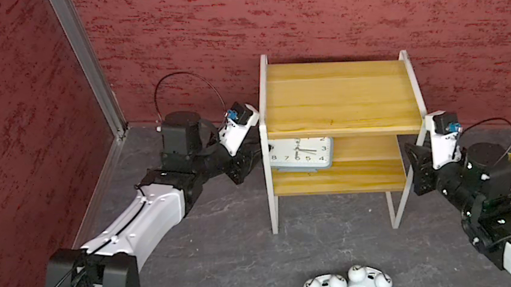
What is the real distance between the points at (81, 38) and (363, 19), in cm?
66.4
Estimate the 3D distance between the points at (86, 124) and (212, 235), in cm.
44.1
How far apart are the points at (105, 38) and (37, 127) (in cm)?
28.2
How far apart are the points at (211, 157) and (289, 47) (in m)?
0.428
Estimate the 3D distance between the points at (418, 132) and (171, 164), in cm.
42.8
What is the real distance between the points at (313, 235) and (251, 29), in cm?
50.6
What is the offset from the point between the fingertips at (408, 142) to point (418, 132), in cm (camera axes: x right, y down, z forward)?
0.8, -1.4, -5.0
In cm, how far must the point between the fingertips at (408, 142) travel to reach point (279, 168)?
27.4
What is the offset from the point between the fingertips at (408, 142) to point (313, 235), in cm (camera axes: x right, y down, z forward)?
-17.7, 20.8, 19.4
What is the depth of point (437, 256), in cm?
98.1
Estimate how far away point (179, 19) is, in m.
1.008
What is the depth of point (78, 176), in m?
1.069
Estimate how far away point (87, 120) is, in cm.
111.3
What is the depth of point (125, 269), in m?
0.469
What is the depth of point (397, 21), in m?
1.011
